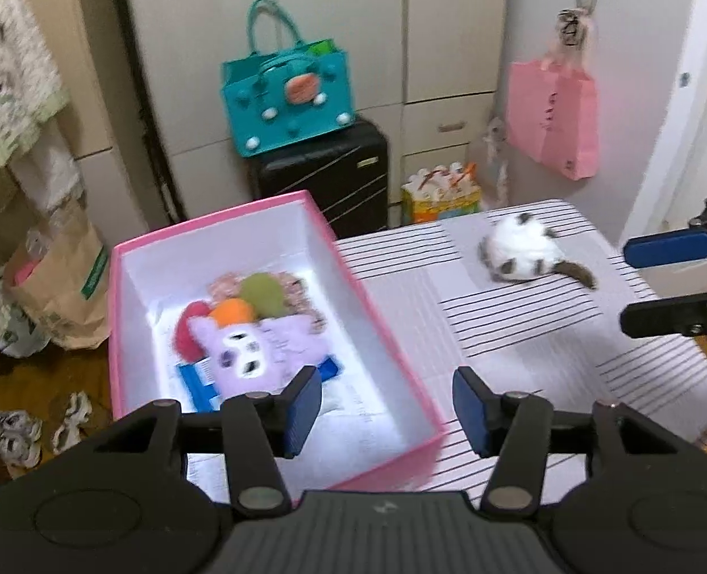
the point at column 646, row 197 distance to camera: 832 millimeters
the point at column 646, row 342 z distance from camera: 404 millimeters
depth to the point at column 571, row 298: 458 millimeters
far object the point at column 323, row 296 vs the point at column 382, row 12: the point at column 382, row 12
viewer distance to the point at column 20, row 275: 874 millimeters
estimated depth of the point at column 58, row 124: 942 millimeters
distance the point at column 646, row 342 to the point at column 571, row 298: 109 millimeters
dist the point at column 323, row 296 to the point at column 382, row 12: 911 millimeters
